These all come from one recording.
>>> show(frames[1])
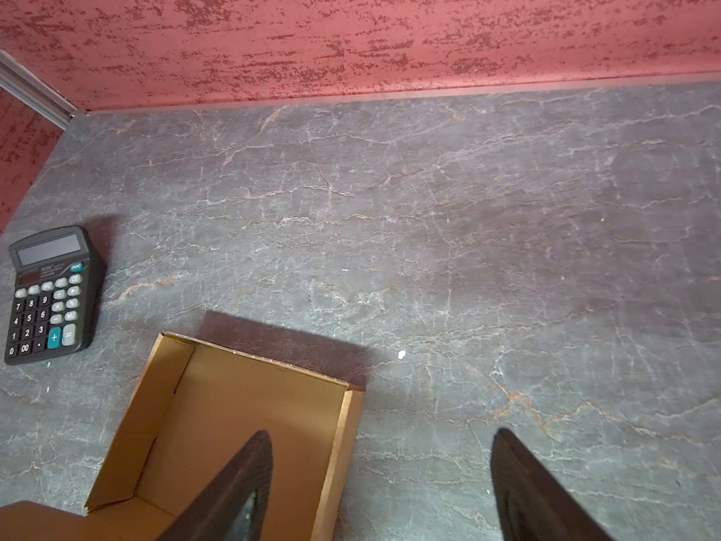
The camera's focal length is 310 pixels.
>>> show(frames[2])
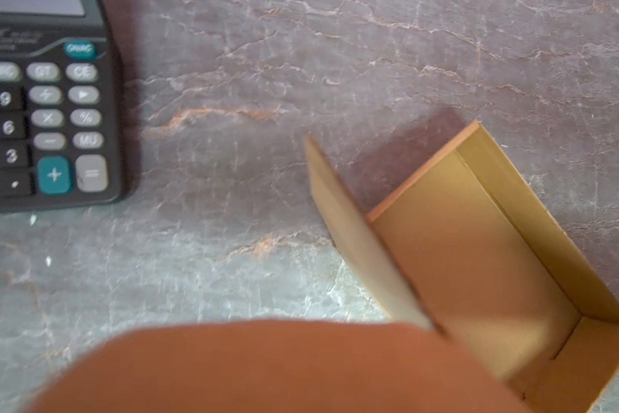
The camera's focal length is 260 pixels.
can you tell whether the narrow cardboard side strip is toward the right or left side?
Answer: right
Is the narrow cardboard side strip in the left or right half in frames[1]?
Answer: left
